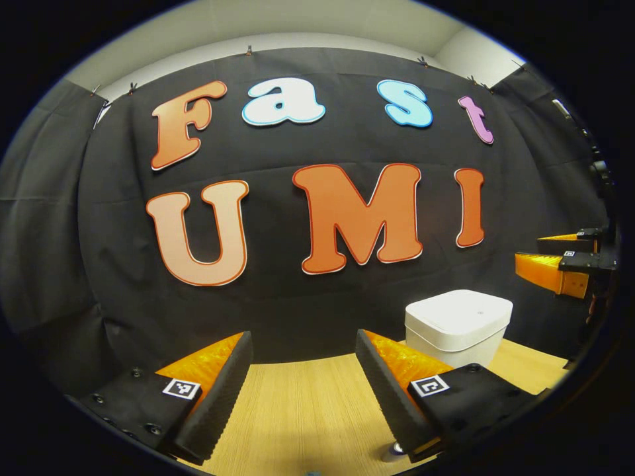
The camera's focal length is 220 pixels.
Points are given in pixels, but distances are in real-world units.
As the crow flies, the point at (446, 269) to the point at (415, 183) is 289 millimeters.
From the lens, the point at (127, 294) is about 390 millimeters away.
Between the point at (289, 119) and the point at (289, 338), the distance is 641 millimeters.
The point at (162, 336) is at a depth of 426 millimeters.
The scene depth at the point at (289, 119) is 436 millimeters.
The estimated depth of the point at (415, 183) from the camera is 498 millimeters.
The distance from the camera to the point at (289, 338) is 509 millimeters.
